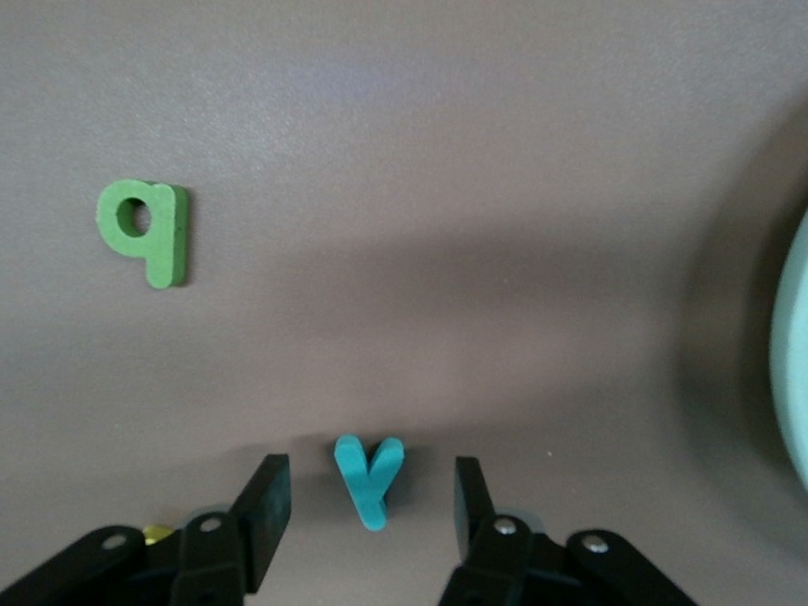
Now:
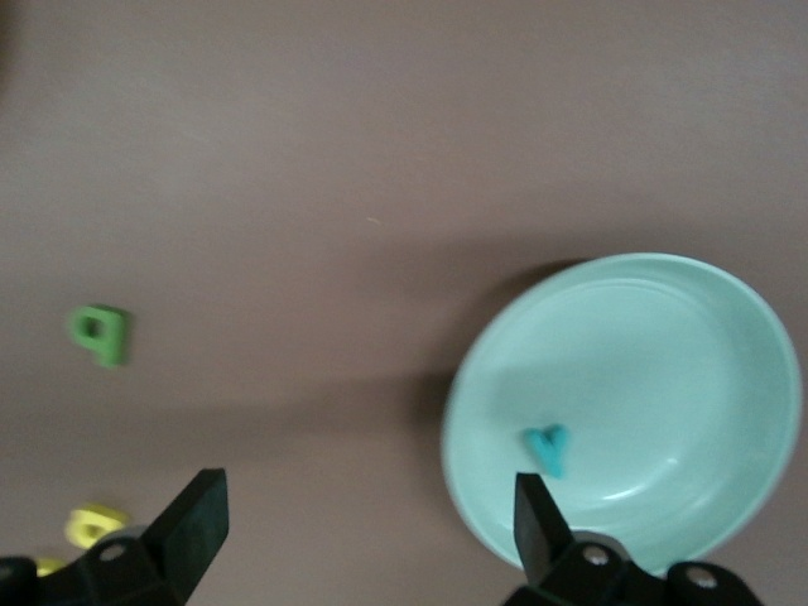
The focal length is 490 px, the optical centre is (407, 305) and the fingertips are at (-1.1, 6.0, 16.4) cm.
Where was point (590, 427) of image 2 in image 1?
out of view
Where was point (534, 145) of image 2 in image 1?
out of view
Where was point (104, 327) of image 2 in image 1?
[155, 214]
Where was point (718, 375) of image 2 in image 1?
out of view
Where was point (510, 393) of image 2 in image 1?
out of view
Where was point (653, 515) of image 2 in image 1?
out of view
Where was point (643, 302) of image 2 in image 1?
out of view
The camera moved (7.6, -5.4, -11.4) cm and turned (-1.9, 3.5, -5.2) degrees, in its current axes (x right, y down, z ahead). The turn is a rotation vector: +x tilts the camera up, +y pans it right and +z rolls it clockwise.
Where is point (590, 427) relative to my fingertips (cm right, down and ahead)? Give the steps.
Match in image 1: out of view, so can't triangulate
Depth: about 28.7 cm
Right of the camera = (x - centre x) * depth / focal length = (590 - 407) * 28.7 / 490 = 10.7 cm
Down from the camera = (y - centre y) * depth / focal length = (427 - 305) * 28.7 / 490 = 7.1 cm
From the fingertips = (right, down, depth) - fingertips = (10.7, 7.1, 28.7) - (-1.1, 6.0, 16.4) = (11.8, 1.1, 12.3) cm
Would the fingertips close on that exact spot? no
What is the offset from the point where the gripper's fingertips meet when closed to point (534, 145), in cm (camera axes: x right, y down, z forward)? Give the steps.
Match in image 1: out of view, so can't triangulate
Depth: about 25.3 cm
Right of the camera = (x - centre x) * depth / focal length = (534 - 407) * 25.3 / 490 = 6.6 cm
Down from the camera = (y - centre y) * depth / focal length = (145 - 305) * 25.3 / 490 = -8.3 cm
From the fingertips = (right, down, depth) - fingertips = (6.6, -8.3, 25.3) - (-1.1, 6.0, 16.4) = (7.7, -14.3, 8.9) cm
Would the fingertips close on that exact spot? no
